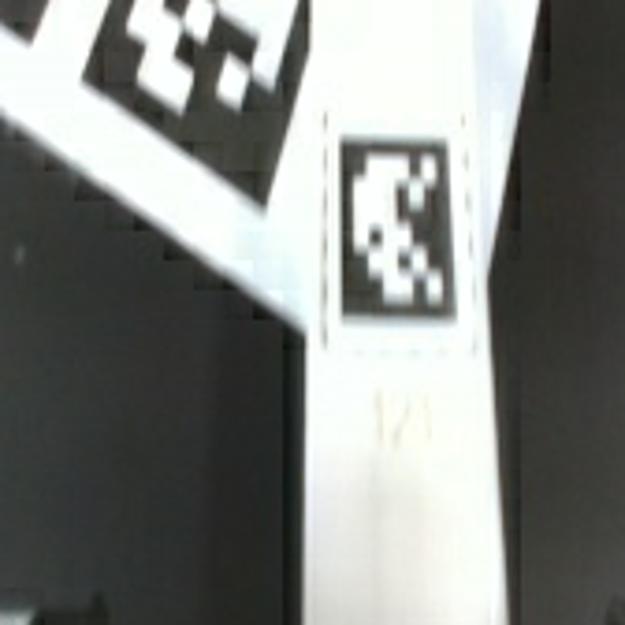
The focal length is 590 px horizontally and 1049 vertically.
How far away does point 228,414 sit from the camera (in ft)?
0.405

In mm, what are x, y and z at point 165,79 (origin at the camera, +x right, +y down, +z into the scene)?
(-35, -31, 141)

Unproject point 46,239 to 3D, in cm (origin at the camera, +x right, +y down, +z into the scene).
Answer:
(-5.9, -0.9, 13.1)

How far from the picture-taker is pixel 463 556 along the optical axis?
0.290 feet

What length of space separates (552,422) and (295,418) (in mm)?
55

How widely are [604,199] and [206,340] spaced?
94mm

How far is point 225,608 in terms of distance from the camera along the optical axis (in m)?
0.114

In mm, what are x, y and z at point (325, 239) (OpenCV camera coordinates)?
(2, -7, 101)

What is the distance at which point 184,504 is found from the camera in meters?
0.119

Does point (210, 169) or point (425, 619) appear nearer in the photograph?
point (425, 619)

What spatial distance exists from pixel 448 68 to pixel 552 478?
5.3 cm

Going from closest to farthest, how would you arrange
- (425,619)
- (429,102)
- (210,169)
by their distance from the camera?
(425,619) < (429,102) < (210,169)

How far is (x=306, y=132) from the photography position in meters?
0.140

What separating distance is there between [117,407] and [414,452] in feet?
0.212

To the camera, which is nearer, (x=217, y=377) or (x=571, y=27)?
(x=217, y=377)

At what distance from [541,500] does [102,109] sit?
11.0cm

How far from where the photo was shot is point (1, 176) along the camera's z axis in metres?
0.134

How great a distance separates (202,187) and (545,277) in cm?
7.9

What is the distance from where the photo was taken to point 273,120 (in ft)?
0.459

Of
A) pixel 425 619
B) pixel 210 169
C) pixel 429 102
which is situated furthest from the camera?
pixel 210 169

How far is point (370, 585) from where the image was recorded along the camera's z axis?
3.44 inches

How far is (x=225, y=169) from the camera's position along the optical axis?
0.448 ft

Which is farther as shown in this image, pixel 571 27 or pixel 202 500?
pixel 571 27
